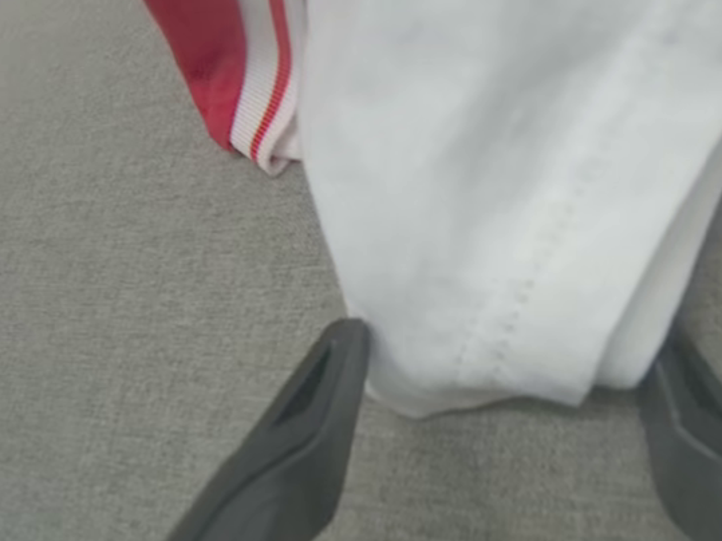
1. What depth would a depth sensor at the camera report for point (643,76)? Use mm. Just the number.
80
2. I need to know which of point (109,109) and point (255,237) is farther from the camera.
point (109,109)
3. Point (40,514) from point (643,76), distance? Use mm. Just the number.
158
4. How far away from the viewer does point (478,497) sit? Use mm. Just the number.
95
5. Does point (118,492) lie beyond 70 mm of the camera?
yes
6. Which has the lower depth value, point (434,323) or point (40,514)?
point (434,323)
